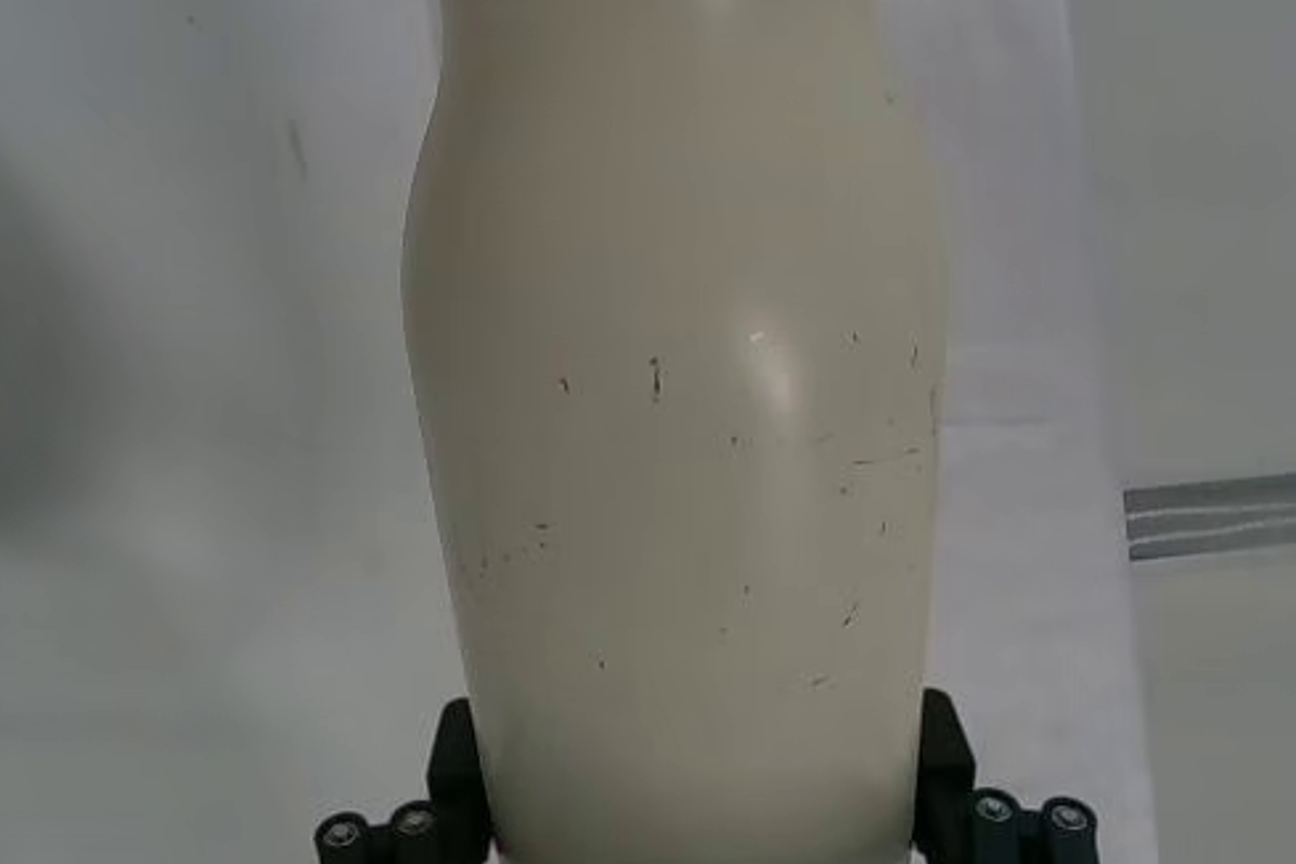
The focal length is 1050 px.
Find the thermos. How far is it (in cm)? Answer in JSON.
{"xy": [690, 454], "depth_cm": 11.2}
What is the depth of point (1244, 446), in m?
0.739
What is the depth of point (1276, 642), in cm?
75.1
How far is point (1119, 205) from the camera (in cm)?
72.8
